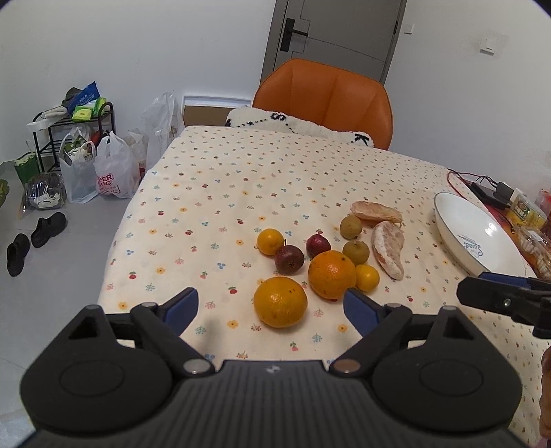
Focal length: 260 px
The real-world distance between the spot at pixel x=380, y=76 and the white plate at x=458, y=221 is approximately 1.65 m.
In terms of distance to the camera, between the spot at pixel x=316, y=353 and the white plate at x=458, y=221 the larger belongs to the white plate at x=458, y=221.
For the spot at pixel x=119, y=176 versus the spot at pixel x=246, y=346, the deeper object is the spot at pixel x=119, y=176.
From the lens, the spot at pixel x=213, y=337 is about 0.17 m away.
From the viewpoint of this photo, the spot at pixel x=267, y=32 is 1.24 m away.
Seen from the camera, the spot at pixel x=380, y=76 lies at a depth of 1.50 m.
